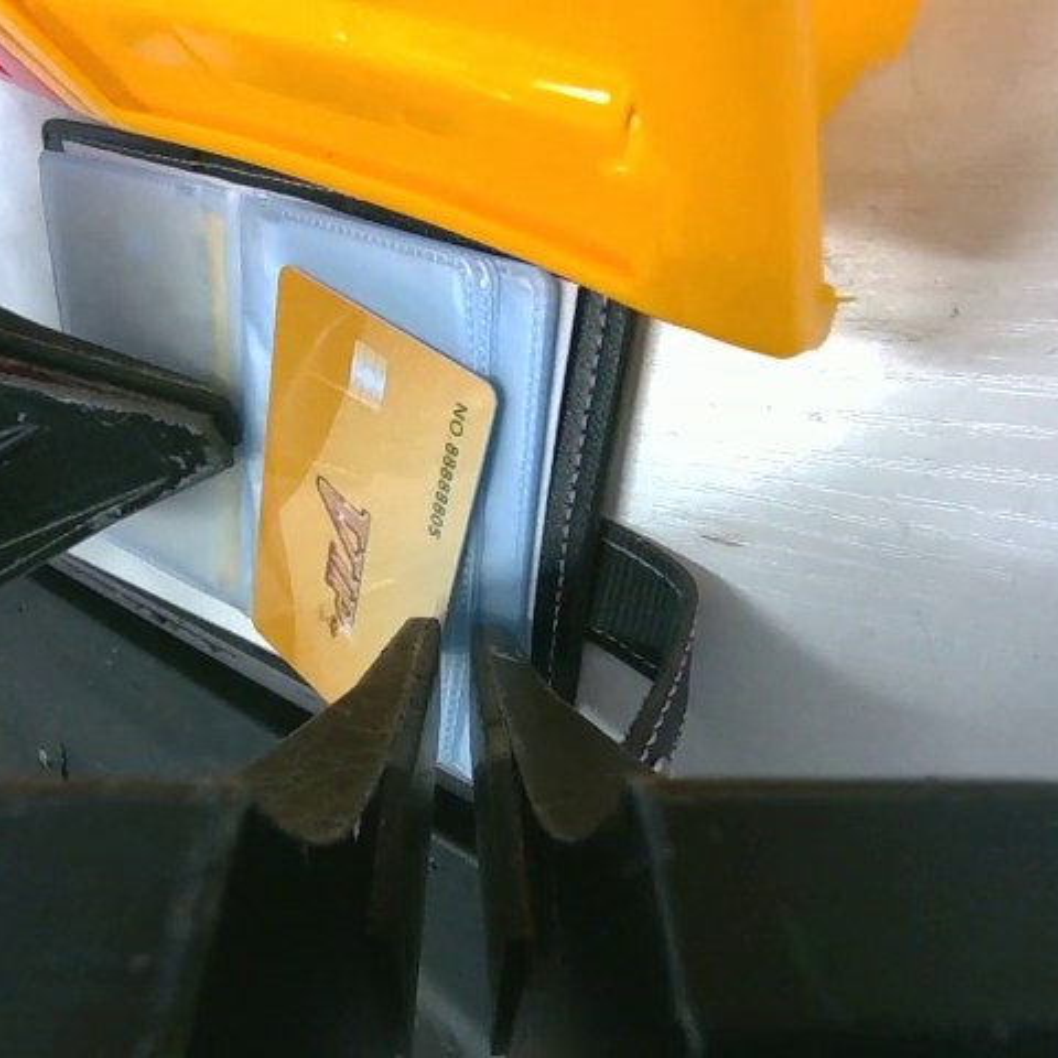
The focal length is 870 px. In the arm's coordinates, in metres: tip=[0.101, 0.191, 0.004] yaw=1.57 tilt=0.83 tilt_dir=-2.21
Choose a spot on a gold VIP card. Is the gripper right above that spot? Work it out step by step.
Gold VIP card: at (380, 428)
Spot straight below the gripper: (455, 634)
Gap right in the picture ≈ -0.017 m
Gap up in the picture ≈ 0.033 m
Picture right, in the arm's axes = (cos(yaw), sin(yaw)) = (cos(1.57), sin(1.57)) = (0.001, 1.000)
Picture up, in the arm's axes = (-sin(yaw), cos(yaw)) = (-1.000, 0.001)
Move = gap right × picture right + gap up × picture up = -0.017 × (0.001, 1.000) + 0.033 × (-1.000, 0.001) = (-0.033, -0.017) m
Target = tip + move = (0.101, 0.191) + (-0.033, -0.017) = (0.068, 0.174) m
Distance to move = √((-0.033)² + (-0.017)²) = 0.037 m
Lined up (within 0.02 m)? 0.037 ≥ 0.02, so no
